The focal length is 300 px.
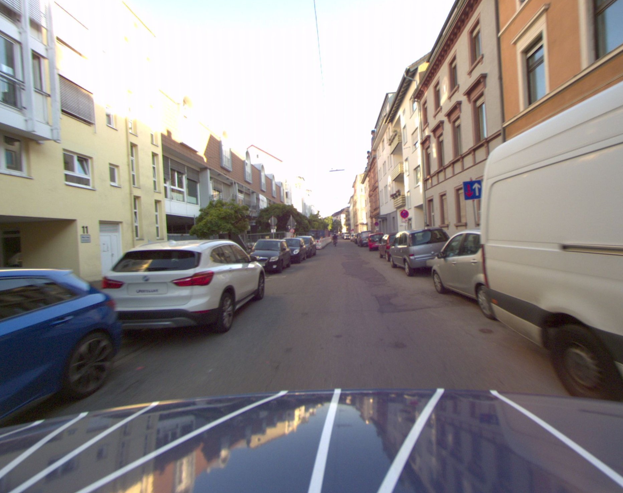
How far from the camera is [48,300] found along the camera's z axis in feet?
11.0

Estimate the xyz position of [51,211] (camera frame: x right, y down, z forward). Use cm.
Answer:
(-954, -132, 1216)

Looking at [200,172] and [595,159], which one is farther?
[200,172]

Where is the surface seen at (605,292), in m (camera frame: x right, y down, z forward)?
(2.09, 0.32, 1.97)

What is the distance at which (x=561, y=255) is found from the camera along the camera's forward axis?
7.77 ft

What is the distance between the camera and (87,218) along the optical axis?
1378 cm

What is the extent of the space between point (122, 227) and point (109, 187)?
6.60 ft

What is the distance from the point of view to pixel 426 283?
9449 millimetres

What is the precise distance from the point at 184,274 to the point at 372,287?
5.74 metres

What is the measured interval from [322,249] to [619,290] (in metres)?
32.2

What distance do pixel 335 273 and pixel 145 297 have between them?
910 centimetres

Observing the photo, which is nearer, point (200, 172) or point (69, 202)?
point (69, 202)

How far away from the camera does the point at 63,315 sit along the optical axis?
3418 mm

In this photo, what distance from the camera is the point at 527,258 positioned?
9.17ft

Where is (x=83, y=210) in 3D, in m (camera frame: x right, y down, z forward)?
(-9.43, -1.51, 13.62)

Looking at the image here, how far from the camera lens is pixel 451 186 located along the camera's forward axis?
50.8 ft

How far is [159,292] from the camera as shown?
463 cm

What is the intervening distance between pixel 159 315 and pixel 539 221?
490 cm

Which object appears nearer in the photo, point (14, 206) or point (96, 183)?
point (14, 206)

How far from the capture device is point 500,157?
3369 mm

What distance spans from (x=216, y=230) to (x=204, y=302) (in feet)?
41.3

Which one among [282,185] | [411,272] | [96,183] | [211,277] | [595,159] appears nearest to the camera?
[595,159]

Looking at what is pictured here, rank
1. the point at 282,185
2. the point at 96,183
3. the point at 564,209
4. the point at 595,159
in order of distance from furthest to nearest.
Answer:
the point at 282,185, the point at 96,183, the point at 564,209, the point at 595,159
